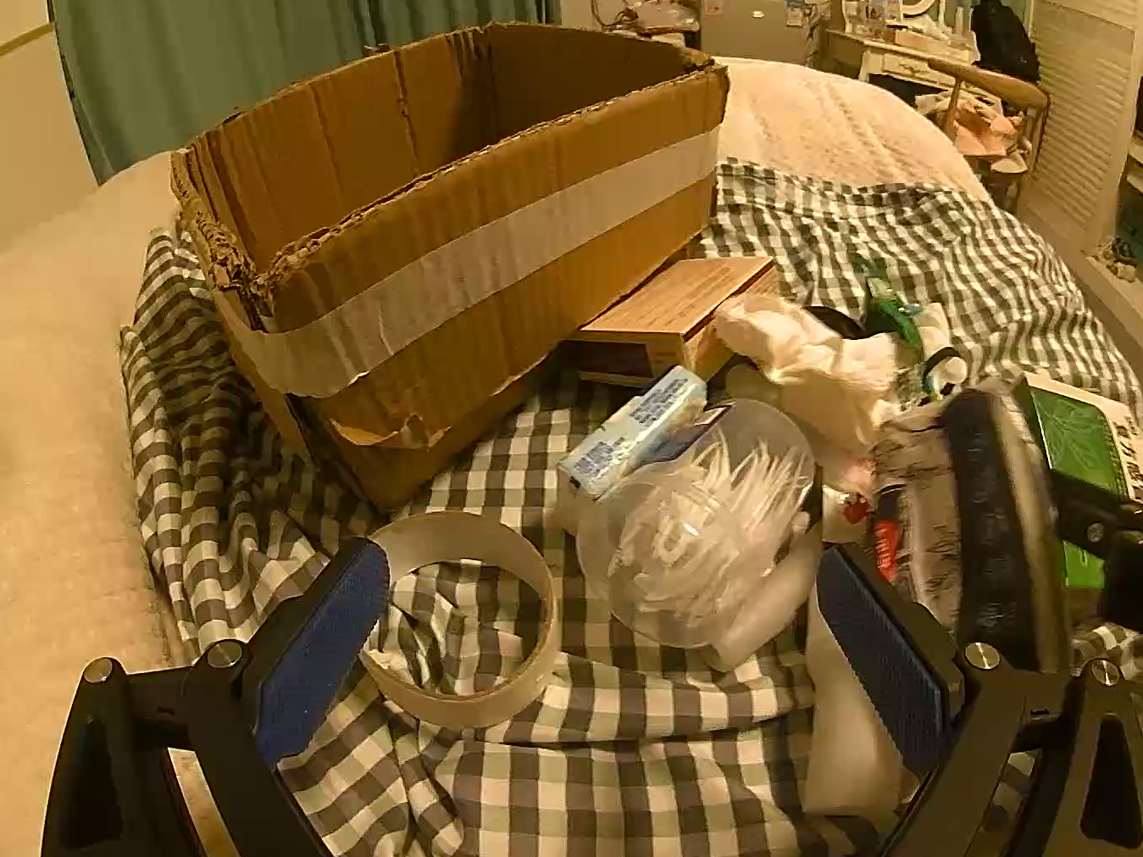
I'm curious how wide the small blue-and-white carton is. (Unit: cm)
2.1 cm.
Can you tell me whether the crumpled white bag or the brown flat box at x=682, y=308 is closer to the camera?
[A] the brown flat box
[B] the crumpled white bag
B
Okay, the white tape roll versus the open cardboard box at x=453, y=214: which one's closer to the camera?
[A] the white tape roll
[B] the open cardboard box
B
